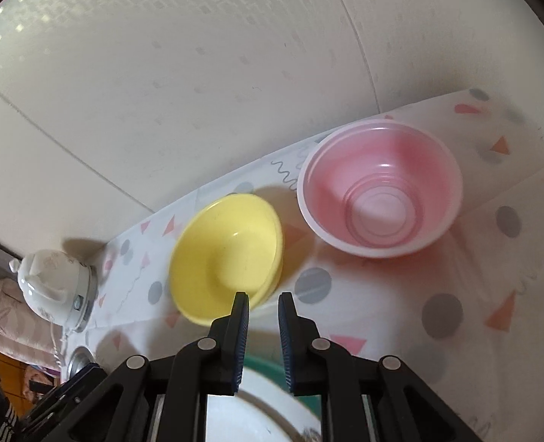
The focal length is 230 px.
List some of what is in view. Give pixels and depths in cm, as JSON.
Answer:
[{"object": "yellow bowl", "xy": [226, 252], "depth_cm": 23.0}]

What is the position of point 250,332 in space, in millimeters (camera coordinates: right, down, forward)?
(-17, 91, 176)

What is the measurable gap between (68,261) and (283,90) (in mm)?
471

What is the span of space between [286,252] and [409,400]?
159 millimetres

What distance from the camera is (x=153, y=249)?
0.987 ft

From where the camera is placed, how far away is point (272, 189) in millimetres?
248

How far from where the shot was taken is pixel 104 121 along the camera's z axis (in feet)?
0.703

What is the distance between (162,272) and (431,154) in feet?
1.003

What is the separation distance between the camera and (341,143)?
0.569 feet

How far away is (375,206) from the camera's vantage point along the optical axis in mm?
182

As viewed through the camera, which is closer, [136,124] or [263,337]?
[263,337]

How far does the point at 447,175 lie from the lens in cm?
11.8

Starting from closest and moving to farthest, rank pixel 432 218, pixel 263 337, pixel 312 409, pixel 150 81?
pixel 312 409
pixel 432 218
pixel 263 337
pixel 150 81

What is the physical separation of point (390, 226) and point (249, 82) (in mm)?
205

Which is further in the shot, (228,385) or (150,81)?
(150,81)

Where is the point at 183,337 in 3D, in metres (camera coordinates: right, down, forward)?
(-0.090, 0.117, 0.203)

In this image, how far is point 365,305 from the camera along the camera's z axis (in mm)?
147

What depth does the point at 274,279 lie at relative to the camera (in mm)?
155
